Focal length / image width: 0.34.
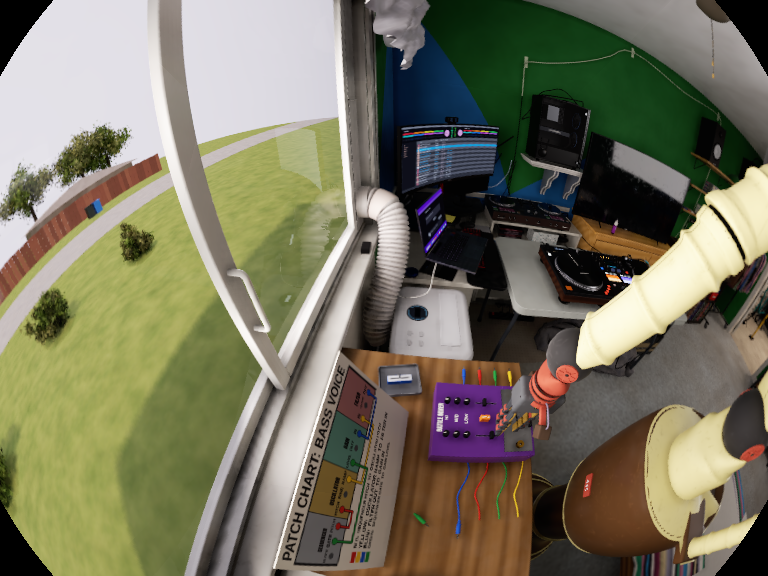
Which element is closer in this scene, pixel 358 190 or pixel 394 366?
pixel 394 366

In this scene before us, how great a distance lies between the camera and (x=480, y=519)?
0.421 m

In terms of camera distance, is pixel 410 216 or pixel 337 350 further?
pixel 410 216

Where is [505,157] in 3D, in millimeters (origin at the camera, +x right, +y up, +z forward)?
(920, 989, 1688)

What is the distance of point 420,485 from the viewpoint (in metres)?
0.506

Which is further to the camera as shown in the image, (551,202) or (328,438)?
(551,202)

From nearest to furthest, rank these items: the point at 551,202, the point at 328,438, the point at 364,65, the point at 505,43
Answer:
1. the point at 328,438
2. the point at 364,65
3. the point at 505,43
4. the point at 551,202

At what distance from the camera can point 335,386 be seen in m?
0.463

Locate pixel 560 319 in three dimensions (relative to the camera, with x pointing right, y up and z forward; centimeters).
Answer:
(146.1, -26.1, 184.1)

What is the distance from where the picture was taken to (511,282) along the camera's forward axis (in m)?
1.282

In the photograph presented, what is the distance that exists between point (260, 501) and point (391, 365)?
52.5 cm

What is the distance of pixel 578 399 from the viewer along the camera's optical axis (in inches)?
56.11

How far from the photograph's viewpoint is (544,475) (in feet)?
3.554

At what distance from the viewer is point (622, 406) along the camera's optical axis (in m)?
1.289

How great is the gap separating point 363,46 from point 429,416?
1.348 m

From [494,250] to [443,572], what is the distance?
1.548 metres

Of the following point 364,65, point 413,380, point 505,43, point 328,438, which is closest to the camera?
point 328,438

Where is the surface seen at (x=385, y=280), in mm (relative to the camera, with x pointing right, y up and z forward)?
(6, 32, 1135)

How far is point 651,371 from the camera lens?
56.54 inches

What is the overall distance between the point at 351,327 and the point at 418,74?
1718 mm

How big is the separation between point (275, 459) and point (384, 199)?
102.6cm

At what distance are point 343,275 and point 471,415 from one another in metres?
0.677

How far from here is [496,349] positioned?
1.478 metres
